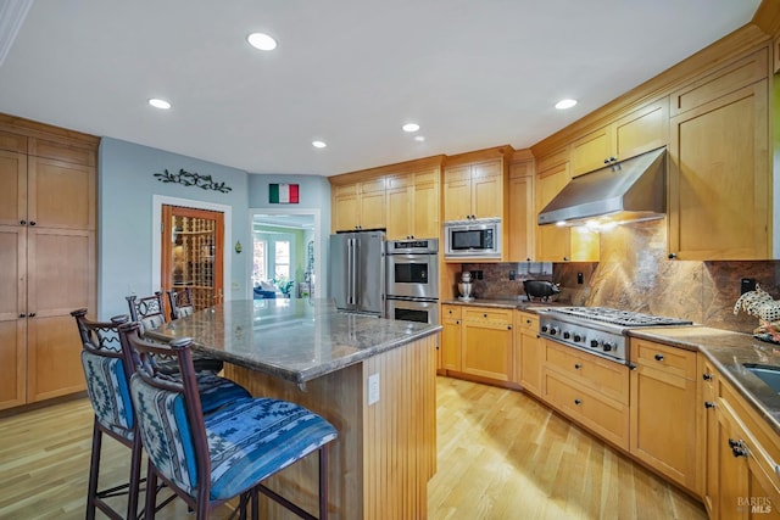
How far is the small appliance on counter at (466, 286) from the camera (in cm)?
422.3
